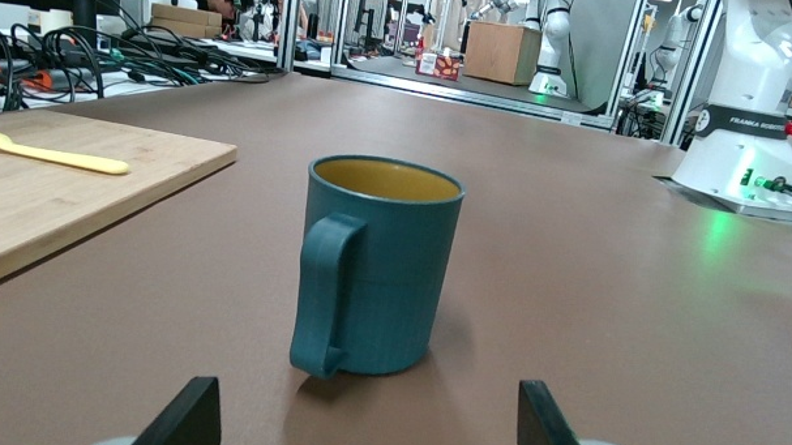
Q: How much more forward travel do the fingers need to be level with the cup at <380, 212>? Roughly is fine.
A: About 7 centimeters
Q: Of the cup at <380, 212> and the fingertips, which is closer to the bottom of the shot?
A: The fingertips
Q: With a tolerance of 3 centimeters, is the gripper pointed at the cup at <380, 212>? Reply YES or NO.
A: NO
